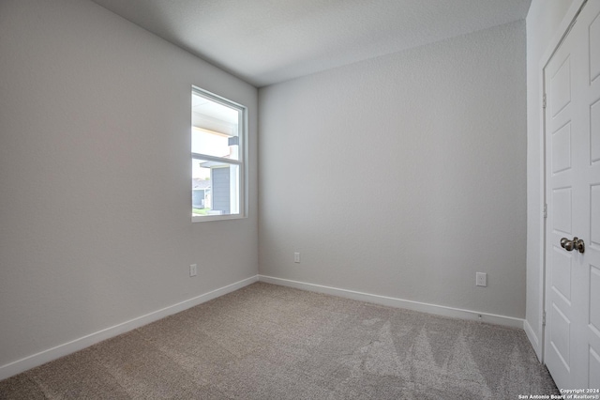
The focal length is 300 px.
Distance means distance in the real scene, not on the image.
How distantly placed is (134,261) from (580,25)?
130 inches

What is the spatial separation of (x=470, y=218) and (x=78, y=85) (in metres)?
3.40

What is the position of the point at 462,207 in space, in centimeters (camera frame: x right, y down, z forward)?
(150, 6, 274)

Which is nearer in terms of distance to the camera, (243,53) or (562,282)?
(562,282)

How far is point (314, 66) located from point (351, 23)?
33.4 inches

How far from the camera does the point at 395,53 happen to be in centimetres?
307

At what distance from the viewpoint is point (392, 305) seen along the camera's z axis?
10.1 ft

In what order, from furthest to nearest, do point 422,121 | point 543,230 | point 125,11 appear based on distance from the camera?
point 422,121 → point 125,11 → point 543,230

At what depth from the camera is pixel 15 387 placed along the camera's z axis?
1779 mm

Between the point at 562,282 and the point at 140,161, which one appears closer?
the point at 562,282

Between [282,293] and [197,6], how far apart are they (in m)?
2.93

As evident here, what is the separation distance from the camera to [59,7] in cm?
213

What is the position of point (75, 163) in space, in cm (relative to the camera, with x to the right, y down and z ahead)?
(-167, -27, 221)

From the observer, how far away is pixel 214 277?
3.36 m

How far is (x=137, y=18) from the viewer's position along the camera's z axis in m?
2.50

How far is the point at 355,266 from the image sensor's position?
3318 mm

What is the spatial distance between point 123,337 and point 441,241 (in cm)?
290

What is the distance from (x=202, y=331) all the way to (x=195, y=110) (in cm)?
223

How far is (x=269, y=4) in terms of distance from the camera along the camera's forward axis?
2.33 metres

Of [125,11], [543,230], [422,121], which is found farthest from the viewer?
[422,121]

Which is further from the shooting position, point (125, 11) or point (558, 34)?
point (125, 11)

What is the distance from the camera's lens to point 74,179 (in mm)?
2209

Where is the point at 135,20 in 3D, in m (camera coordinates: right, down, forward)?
(-1.40, -1.53, 2.53)
